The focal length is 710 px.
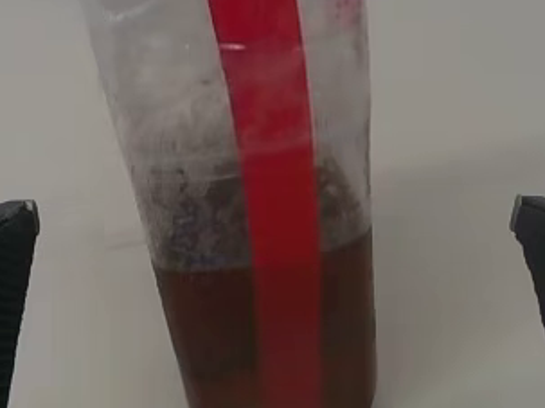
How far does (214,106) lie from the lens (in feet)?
0.358

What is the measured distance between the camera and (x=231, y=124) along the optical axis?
0.111m

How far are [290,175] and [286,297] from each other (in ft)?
0.087

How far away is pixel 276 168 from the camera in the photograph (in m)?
0.118

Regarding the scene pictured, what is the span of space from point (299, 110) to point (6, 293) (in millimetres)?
52

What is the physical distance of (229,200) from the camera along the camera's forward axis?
120mm

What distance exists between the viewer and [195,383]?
0.147 m

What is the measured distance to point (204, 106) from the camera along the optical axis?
0.358 ft

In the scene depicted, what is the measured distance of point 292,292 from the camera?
0.134 m

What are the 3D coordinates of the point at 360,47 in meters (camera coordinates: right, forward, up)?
(0.014, 0.113, 0.025)

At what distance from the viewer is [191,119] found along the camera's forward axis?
0.110m

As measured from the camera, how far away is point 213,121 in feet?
0.363

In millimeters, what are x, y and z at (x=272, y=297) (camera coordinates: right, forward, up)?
(0, 133, -17)

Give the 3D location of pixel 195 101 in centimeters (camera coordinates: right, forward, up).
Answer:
(-1.2, 10.8, 1.6)
